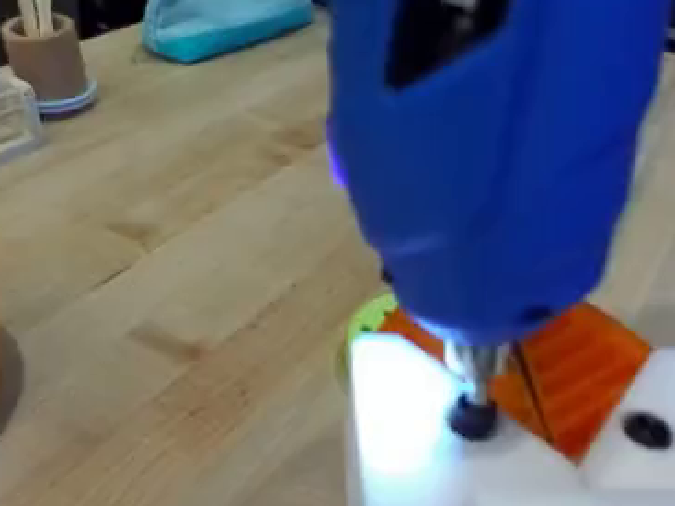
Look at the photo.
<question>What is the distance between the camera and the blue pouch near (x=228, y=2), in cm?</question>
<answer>70.0 cm.</answer>
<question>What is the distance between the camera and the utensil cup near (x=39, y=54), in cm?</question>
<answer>54.1 cm.</answer>
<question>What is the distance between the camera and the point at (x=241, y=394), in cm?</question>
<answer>35.8 cm.</answer>
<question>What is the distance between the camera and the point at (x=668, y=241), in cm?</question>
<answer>51.7 cm.</answer>
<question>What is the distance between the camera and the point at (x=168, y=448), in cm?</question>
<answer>32.6 cm.</answer>
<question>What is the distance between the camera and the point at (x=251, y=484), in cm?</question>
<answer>31.6 cm.</answer>
